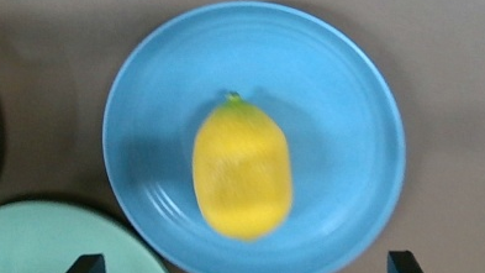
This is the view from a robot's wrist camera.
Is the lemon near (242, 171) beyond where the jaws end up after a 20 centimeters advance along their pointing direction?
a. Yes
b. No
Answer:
b. No
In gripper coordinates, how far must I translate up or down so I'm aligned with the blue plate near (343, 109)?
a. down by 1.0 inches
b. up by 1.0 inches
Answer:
b. up by 1.0 inches
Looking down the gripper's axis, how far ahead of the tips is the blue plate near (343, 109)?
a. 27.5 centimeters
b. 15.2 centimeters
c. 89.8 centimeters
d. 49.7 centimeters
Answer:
b. 15.2 centimeters
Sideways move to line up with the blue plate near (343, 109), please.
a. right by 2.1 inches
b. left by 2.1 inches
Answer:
a. right by 2.1 inches
